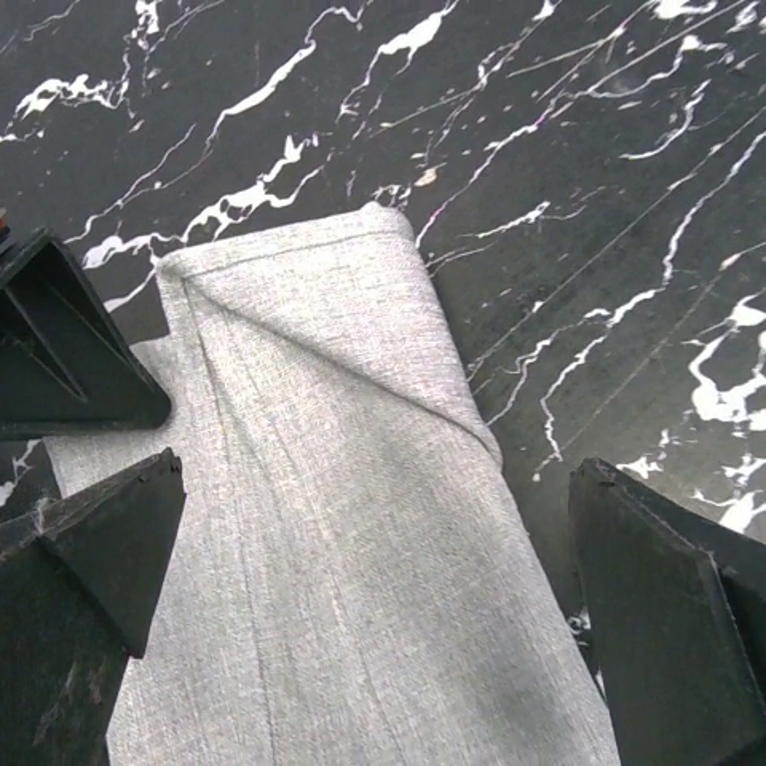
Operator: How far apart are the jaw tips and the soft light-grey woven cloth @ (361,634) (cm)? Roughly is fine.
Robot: About 9 centimetres.
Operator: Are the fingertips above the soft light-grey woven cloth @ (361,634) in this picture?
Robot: Yes.
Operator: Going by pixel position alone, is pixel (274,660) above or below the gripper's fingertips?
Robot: Below.
